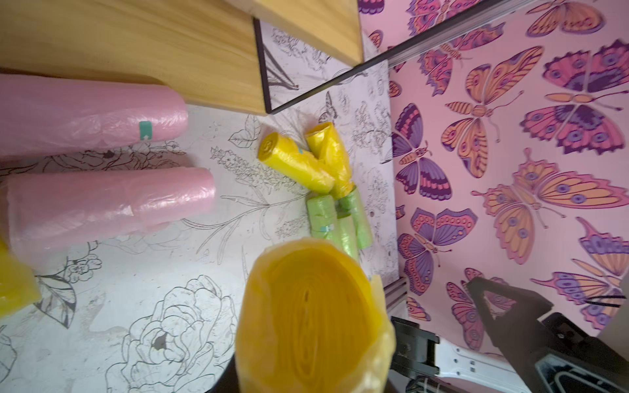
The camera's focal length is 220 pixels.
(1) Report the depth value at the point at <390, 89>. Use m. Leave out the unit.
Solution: 0.835
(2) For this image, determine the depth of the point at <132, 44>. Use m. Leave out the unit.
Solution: 0.229
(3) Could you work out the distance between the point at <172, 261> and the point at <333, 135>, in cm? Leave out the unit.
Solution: 31.2
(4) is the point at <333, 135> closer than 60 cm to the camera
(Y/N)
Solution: Y.
